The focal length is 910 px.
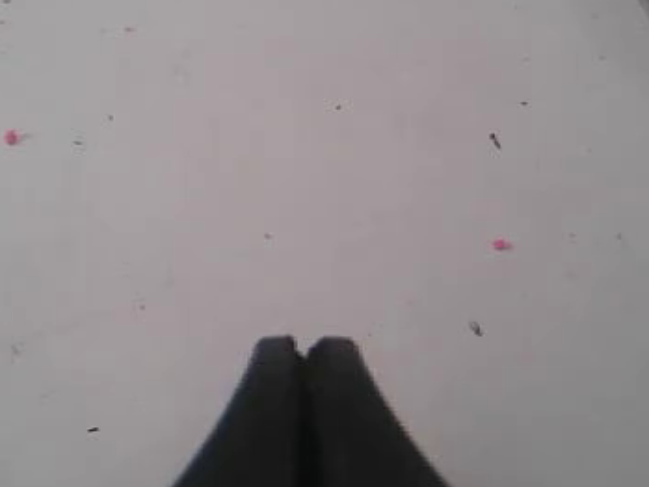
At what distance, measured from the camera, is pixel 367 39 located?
13.29 inches

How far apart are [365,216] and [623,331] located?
8.0 centimetres

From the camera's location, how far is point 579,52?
13.10 inches

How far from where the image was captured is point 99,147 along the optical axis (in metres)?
0.301

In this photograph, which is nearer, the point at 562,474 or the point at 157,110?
the point at 562,474

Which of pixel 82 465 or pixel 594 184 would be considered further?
pixel 594 184

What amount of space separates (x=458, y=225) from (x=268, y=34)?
0.372 feet

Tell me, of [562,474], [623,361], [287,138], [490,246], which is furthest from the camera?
[287,138]

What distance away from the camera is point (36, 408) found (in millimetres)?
242

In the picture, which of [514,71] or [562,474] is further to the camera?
[514,71]

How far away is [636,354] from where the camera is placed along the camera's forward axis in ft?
0.827

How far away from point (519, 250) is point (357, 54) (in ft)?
0.335

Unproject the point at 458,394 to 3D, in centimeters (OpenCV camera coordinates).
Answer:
(3.4, 3.9, 24.2)

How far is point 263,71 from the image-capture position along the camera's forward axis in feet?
1.070

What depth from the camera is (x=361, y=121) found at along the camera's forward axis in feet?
1.014

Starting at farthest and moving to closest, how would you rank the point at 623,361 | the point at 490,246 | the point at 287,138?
the point at 287,138, the point at 490,246, the point at 623,361

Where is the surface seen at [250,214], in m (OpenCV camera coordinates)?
(-0.023, -0.009, 0.282)

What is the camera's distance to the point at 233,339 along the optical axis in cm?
25.4

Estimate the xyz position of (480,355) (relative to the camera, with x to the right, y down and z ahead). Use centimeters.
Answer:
(4.2, 3.0, 25.0)

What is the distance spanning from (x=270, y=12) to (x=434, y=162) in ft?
0.326

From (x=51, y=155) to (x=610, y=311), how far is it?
7.10 inches

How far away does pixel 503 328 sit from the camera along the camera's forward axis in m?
0.256

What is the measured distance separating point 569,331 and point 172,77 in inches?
6.39
